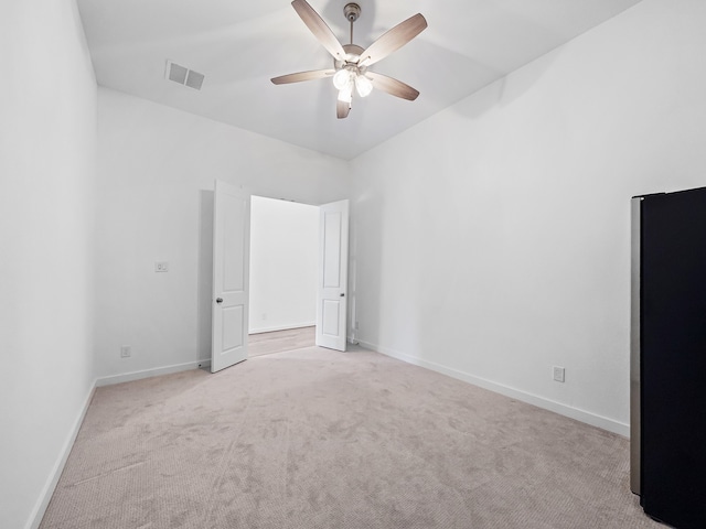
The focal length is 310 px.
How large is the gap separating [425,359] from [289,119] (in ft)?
11.3

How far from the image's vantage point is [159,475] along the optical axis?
180 centimetres

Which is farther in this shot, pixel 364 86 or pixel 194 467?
pixel 364 86

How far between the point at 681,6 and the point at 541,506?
3259mm

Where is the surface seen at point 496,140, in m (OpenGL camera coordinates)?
(1.46, 1.26, -3.12)

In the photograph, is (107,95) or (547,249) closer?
(547,249)

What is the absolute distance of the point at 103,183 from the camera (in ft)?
10.6

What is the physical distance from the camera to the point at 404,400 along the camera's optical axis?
9.36 ft

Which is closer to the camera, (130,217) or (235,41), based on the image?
(235,41)

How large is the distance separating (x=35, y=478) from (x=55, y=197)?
1.43 m

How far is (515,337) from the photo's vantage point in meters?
2.93

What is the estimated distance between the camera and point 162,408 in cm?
267

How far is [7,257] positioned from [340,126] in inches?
141

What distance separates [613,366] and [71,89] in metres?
4.32

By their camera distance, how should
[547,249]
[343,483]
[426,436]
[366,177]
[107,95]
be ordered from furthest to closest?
[366,177]
[107,95]
[547,249]
[426,436]
[343,483]

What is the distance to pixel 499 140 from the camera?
3.11 metres

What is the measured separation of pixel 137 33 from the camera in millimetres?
2500

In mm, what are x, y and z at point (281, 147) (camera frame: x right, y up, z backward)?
(-1045, 1726, -4516)

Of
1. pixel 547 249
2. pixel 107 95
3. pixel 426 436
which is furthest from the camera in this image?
pixel 107 95

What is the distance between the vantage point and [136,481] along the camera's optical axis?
175 cm

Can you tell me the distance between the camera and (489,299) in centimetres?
316

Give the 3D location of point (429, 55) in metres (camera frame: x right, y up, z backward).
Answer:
(0.68, 1.85, -2.71)

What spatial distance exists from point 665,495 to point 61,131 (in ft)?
12.4
